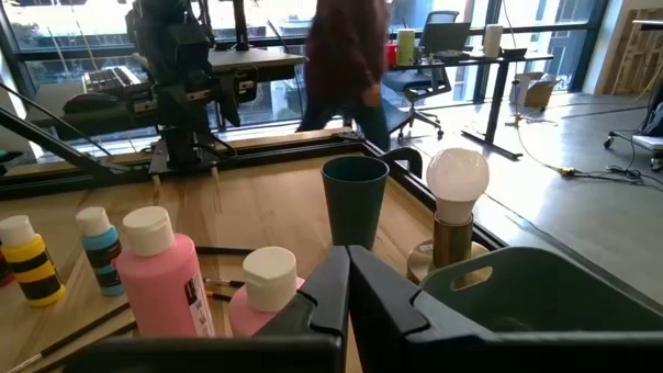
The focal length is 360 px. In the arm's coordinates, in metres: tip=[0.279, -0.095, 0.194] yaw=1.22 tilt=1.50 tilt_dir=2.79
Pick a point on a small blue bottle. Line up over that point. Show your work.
Small blue bottle: at (100, 242)
Where the gripper would land: below the picture
Gap right in the picture ≈ -0.241 m
Gap up in the picture ≈ 0.220 m
Picture right, in the arm's axes = (cos(yaw), sin(yaw)) = (cos(1.22), sin(1.22)) = (0.344, 0.939)
Picture up, in the arm's axes = (-sin(yaw), cos(yaw)) = (-0.939, 0.344)
Move = gap right · picture right + gap up · picture up = -0.241 · (0.344, 0.939) + 0.220 · (-0.939, 0.344) = (-0.289, -0.151) m
Target = tip + move = (0.279, -0.095) + (-0.289, -0.151) = (-0.010, -0.246) m
Distance to move = √((-0.289)² + (-0.151)²) = 0.326 m
Already lined up (within 0.02 m)? 0.326 ≥ 0.02, so no
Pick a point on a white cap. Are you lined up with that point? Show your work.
White cap: at (269, 262)
Where the gripper would land: below the picture
Gap right in the picture ≈ -0.036 m
Gap up in the picture ≈ 0.056 m
Picture right, in the arm's axes = (cos(yaw), sin(yaw)) = (cos(1.22), sin(1.22)) = (0.344, 0.939)
Picture up, in the arm's axes = (-sin(yaw), cos(yaw)) = (-0.939, 0.344)
Move = gap right · picture right + gap up · picture up = -0.036 · (0.344, 0.939) + 0.056 · (-0.939, 0.344) = (-0.065, -0.015) m
Target = tip + move = (0.279, -0.095) + (-0.065, -0.015) = (0.214, -0.110) m
Distance to move = √((-0.065)² + (-0.015)²) = 0.067 m
Lined up (within 0.02 m)? 0.067 ≥ 0.02, so no
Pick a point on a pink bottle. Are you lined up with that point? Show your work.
Pink bottle: at (159, 264)
Where the gripper would land: below the picture
Gap right in the picture ≈ -0.113 m
Gap up in the picture ≈ 0.093 m
Picture right, in the arm's axes = (cos(yaw), sin(yaw)) = (cos(1.22), sin(1.22)) = (0.344, 0.939)
Picture up, in the arm's axes = (-sin(yaw), cos(yaw)) = (-0.939, 0.344)
Move = gap right · picture right + gap up · picture up = -0.113 · (0.344, 0.939) + 0.093 · (-0.939, 0.344) = (-0.126, -0.074) m
Target = tip + move = (0.279, -0.095) + (-0.126, -0.074) = (0.153, -0.169) m
Distance to move = √((-0.126)² + (-0.074)²) = 0.146 m
Lined up (within 0.02 m)? 0.146 ≥ 0.02, so no
